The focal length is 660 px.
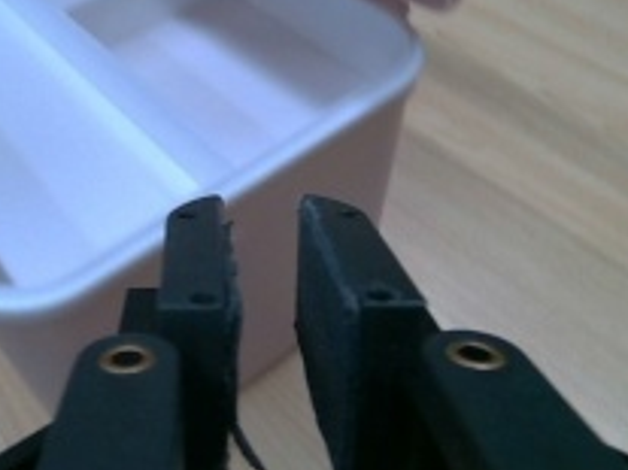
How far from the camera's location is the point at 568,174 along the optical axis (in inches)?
14.02

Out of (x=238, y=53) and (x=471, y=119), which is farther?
(x=471, y=119)

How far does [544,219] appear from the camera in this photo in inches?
13.28

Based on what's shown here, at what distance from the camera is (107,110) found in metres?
0.221

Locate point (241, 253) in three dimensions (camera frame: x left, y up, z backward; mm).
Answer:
(22, -5, -194)

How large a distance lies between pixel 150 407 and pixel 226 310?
17 millimetres

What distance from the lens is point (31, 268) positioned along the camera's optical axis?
182 millimetres

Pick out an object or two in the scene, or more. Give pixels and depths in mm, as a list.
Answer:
- open pink box (65,144): 212 mm

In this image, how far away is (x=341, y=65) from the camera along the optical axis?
241mm

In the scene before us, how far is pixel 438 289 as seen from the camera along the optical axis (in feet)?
1.016

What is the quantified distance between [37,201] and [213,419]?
0.146 meters

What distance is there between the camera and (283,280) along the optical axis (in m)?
0.231

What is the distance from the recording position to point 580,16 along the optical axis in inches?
17.31

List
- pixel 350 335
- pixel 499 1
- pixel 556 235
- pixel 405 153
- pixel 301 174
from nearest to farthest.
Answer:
pixel 350 335 → pixel 301 174 → pixel 556 235 → pixel 405 153 → pixel 499 1

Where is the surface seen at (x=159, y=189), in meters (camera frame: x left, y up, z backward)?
(0.049, 0.014, -0.202)

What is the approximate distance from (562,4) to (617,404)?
0.899ft

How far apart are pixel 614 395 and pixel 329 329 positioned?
0.771 feet

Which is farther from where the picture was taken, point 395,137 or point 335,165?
point 395,137
